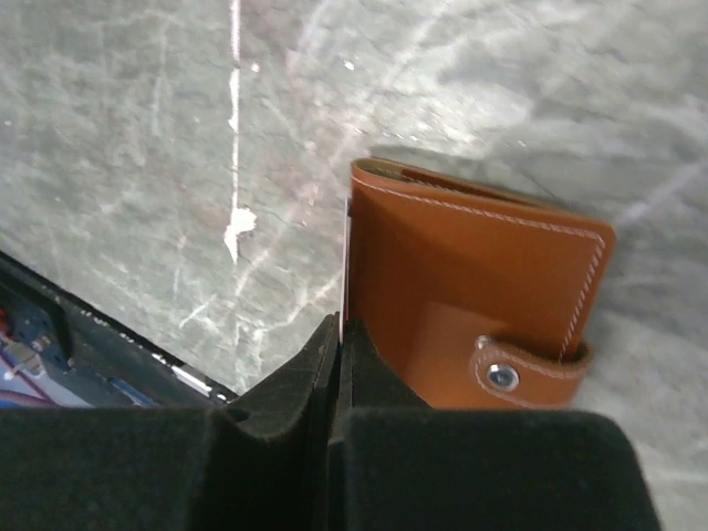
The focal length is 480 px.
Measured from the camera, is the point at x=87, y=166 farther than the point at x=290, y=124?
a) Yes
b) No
a)

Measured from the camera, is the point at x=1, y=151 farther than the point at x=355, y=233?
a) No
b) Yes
b)

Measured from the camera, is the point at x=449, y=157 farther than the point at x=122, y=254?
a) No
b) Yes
a)

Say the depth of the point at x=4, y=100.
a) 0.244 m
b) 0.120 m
a)

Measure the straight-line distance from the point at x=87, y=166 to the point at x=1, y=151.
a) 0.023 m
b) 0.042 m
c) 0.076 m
c)

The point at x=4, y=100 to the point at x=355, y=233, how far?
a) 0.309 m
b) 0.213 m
b)

